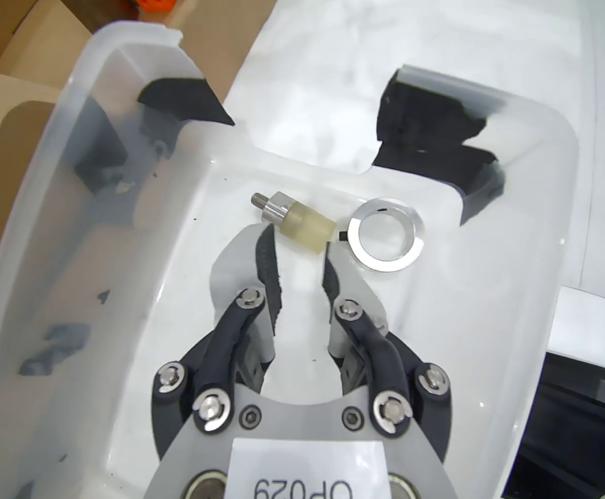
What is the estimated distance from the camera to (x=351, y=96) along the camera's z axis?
0.614ft

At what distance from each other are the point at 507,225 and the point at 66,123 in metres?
0.260

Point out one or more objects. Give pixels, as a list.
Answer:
- clear plastic tray (44, 188)
- silver ring collar (388, 234)

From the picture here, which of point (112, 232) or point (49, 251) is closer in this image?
point (49, 251)

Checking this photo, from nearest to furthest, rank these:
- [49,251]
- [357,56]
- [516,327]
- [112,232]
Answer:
[49,251]
[112,232]
[516,327]
[357,56]

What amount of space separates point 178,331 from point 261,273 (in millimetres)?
107

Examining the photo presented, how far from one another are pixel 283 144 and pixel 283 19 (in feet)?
0.395

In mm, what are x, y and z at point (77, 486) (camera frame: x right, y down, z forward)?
(-162, 172, 150)

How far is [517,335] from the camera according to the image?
0.528 ft

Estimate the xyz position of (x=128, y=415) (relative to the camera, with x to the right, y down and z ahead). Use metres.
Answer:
(-0.128, 0.122, 0.167)

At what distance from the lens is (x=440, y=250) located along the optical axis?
169 millimetres

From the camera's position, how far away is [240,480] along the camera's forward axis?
4.8 cm

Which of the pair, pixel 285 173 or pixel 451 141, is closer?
pixel 451 141

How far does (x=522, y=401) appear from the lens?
0.511 feet

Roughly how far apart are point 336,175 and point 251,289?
0.119 m

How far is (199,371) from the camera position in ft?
0.227

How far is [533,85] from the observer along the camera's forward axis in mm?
182

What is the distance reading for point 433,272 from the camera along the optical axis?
0.551ft
